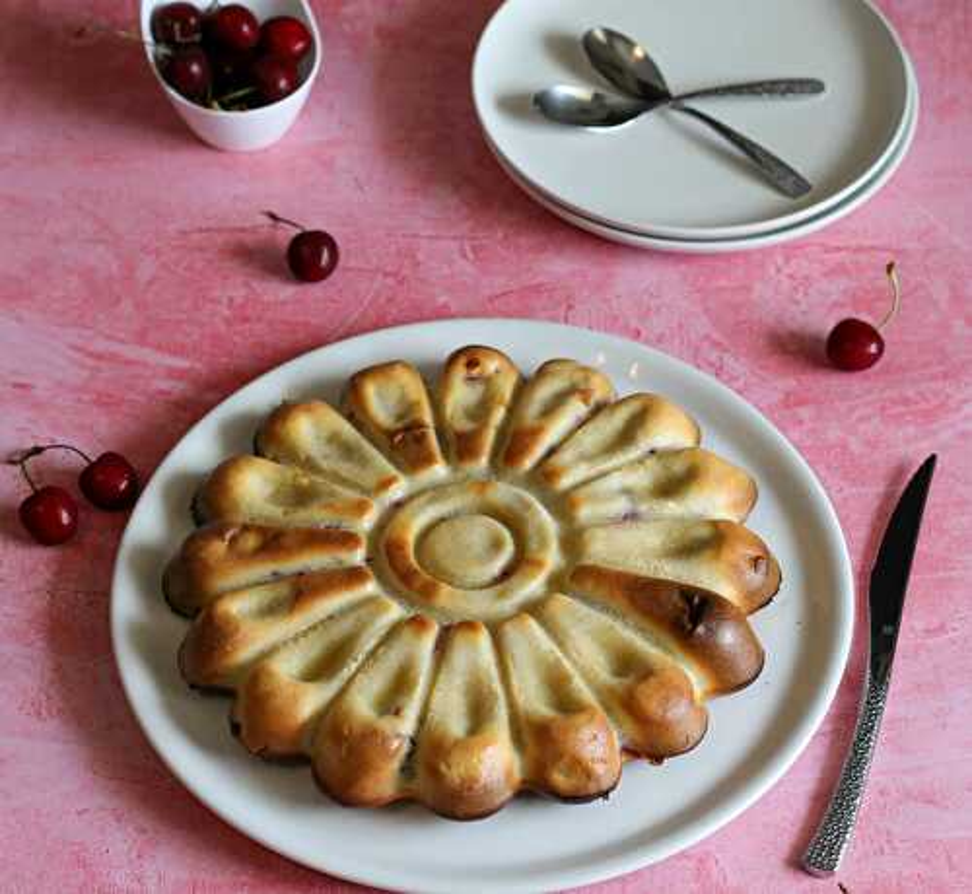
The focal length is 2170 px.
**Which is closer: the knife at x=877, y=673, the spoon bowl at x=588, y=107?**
the knife

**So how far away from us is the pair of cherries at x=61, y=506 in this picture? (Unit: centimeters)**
90.1 centimeters

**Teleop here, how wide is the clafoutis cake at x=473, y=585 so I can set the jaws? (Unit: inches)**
9.4 inches

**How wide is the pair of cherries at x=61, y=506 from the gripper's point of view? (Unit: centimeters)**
5.1 centimeters

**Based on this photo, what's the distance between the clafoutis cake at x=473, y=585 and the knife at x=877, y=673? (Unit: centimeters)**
16.6 centimeters

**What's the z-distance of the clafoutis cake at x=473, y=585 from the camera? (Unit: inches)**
33.6 inches

